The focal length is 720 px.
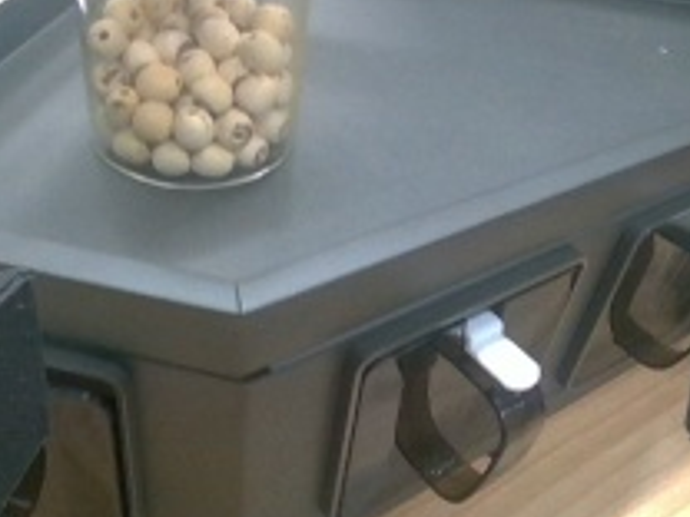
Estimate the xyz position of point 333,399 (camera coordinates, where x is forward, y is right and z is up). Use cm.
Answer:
(16.4, -0.3, -3.2)

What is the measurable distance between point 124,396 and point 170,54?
7.9 centimetres

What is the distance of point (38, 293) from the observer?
0.133 meters

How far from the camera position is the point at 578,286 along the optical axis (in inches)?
8.22

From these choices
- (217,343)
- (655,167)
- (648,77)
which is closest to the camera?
(217,343)

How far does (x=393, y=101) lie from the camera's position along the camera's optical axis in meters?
0.238

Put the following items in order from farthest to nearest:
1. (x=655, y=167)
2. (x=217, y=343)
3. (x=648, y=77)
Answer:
(x=648, y=77), (x=655, y=167), (x=217, y=343)

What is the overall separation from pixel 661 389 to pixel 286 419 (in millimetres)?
194

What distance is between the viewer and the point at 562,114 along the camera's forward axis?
24.2cm

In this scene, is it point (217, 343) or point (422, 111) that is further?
point (422, 111)

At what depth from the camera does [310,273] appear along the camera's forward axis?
0.452 ft

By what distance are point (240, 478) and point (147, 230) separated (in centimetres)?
6.3

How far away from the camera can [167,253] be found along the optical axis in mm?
169

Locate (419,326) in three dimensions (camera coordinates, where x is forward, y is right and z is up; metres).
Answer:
(0.160, 0.016, -0.015)

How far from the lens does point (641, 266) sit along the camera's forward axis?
0.216 metres

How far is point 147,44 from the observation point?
16.5 centimetres

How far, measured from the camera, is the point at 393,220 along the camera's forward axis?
7.41 inches

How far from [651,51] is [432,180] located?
142mm

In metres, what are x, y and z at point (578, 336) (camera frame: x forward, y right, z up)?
(0.229, 0.073, -0.024)

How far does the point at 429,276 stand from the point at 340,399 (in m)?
0.035

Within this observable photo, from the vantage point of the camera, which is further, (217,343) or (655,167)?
(655,167)

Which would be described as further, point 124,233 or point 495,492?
point 495,492

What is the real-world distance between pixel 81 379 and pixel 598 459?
0.641 ft
